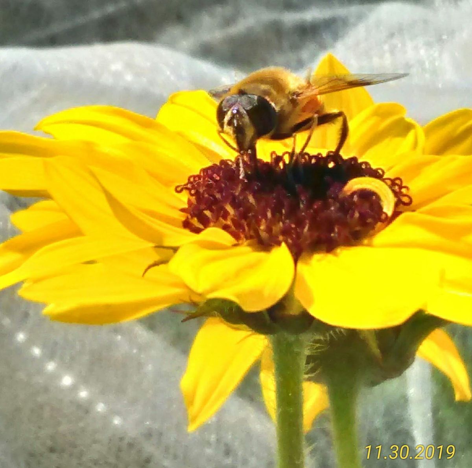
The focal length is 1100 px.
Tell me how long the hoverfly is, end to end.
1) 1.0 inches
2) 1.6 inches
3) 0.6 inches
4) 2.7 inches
3
